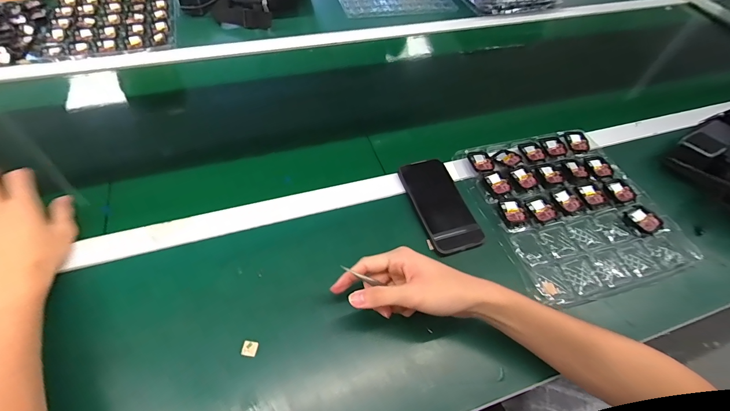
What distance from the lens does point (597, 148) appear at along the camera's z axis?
60.4 cm

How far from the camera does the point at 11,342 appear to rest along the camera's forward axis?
32.6cm

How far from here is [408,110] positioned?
2068 mm

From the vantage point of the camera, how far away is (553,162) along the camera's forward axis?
0.587m

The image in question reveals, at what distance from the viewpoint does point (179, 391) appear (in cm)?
40.2

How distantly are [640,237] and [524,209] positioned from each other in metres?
0.170

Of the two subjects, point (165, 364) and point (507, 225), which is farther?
point (507, 225)

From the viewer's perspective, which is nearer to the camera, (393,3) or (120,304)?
(120,304)

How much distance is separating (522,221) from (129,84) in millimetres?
1281

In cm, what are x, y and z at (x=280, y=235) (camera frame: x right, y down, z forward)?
(-11.7, 4.2, 48.2)

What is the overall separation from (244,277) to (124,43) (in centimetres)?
61.6

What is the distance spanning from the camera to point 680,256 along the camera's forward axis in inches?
19.63

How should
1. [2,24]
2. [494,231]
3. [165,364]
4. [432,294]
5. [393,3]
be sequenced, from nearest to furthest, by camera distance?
[432,294] < [165,364] < [494,231] < [2,24] < [393,3]

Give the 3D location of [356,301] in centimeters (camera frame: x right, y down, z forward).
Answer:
(-1.0, 10.3, 37.4)

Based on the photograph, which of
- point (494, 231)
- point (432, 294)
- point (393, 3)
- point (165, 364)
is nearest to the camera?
point (432, 294)

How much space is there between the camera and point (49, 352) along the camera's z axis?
1.232 ft

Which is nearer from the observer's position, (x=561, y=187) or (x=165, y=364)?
(x=165, y=364)

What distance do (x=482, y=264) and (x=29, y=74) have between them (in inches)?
34.50

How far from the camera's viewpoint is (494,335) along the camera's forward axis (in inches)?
15.97

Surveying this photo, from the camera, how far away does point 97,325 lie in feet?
1.317

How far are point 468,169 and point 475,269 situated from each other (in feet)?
0.570

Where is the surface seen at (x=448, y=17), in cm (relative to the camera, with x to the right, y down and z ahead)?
(22.2, -50.4, 93.0)

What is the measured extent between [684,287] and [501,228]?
0.252 metres
